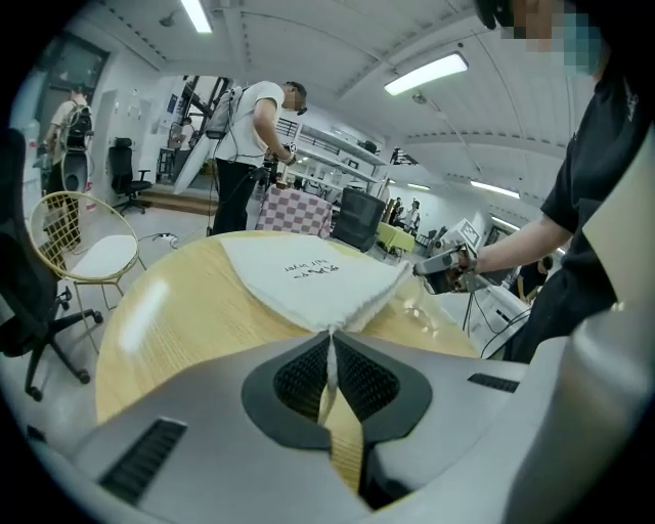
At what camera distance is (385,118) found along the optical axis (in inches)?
105.18

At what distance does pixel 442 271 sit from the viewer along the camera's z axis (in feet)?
0.965

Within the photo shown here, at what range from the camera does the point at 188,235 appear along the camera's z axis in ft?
5.175

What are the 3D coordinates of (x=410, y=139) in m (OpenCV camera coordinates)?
(2.096, -3.007, 3.077)

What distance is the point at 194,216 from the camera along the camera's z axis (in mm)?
2088

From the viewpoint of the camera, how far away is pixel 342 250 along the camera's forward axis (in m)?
0.454

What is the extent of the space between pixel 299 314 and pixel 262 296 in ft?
0.176

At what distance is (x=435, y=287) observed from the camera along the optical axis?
309 mm

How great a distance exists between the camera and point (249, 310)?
163 millimetres

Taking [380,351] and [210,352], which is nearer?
[380,351]

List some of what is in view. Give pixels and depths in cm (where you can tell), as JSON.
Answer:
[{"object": "checkered cloth table", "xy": [296, 212], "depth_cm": 142.5}, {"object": "white drawstring", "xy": [330, 360]}, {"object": "person", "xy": [251, 142]}, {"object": "bag", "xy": [307, 275], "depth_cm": 26.4}]

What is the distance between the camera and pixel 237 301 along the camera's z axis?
0.168 m

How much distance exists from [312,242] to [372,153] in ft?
10.604

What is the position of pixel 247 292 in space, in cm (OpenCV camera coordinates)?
(-10.6, 4.5, 18.6)

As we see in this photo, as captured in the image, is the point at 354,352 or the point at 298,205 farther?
the point at 298,205

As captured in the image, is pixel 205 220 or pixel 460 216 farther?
pixel 460 216

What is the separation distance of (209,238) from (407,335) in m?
0.399

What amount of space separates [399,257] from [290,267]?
409.9cm
